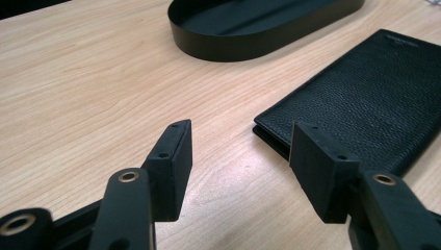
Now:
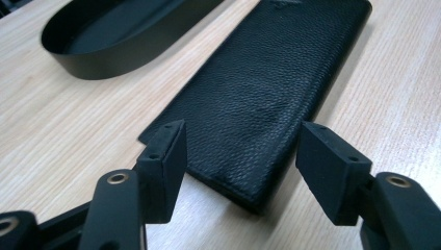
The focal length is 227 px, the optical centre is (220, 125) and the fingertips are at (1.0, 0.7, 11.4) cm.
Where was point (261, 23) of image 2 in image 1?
[375, 53]
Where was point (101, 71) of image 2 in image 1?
[210, 53]
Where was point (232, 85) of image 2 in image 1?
[346, 100]
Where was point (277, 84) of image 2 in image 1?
[391, 110]
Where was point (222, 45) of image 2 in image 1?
[334, 63]
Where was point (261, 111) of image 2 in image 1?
[375, 129]
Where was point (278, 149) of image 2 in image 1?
[392, 165]
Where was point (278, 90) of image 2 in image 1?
[392, 115]
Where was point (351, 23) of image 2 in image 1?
out of view
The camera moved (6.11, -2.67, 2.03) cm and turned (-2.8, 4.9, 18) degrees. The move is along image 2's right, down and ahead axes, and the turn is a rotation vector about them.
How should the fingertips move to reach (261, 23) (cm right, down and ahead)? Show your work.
In image 1: (375, 53)
Lens distortion: small
With the camera's turn undone = (375, 53) rotated by (2.8, -4.9, -18) degrees = (321, 4)
Parallax in x = 321 − 261 = 60 px
Pixels from centre = 321 − 220 = 101 px
Depth = (focal length × move right − pixels from centre × move ahead) ÷ parallax = (227 × 6.11 − 101 × 2.03) ÷ 60 = (1386.97 − 205.03) ÷ 60 = 1181.94 ÷ 60 = 19.7 cm
Right of the camera = (x − centre x) × depth ÷ focal length = (261 − 220) × 19.7 ÷ 227 = 3.6 cm
Down from the camera = (y − centre y) × depth ÷ focal length = (23 − 125) × 19.7 ÷ 227 = -8.9 cm
Offset = (right, down, depth) − fingertips = (3.6, -8.9, 19.7) − (1.0, 0.7, 11.4) = (2.6, -9.6, 8.3) cm
Would the fingertips close on that exact spot? no
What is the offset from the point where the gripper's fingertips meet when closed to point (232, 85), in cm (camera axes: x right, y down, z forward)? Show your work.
In image 1: (346, 100)
Lens distortion: small
With the camera's turn undone = (346, 100) rotated by (2.8, -4.9, -18) degrees = (308, 56)
Parallax in x = 308 − 232 = 76 px
Pixels from centre = 308 − 220 = 88 px
Depth = (focal length × move right − pixels from centre × move ahead) ÷ parallax = (227 × 6.11 − 88 × 2.03) ÷ 76 = (1386.97 − 178.64) ÷ 76 = 1208.33 ÷ 76 = 15.9 cm
Right of the camera = (x − centre x) × depth ÷ focal length = (232 − 220) × 15.9 ÷ 227 = 0.8 cm
Down from the camera = (y − centre y) × depth ÷ focal length = (85 − 125) × 15.9 ÷ 227 = -2.8 cm
Offset = (right, down, depth) − fingertips = (0.8, -2.8, 15.9) − (1.0, 0.7, 11.4) = (-0.2, -3.5, 4.5) cm
Would the fingertips close on that exact spot? no
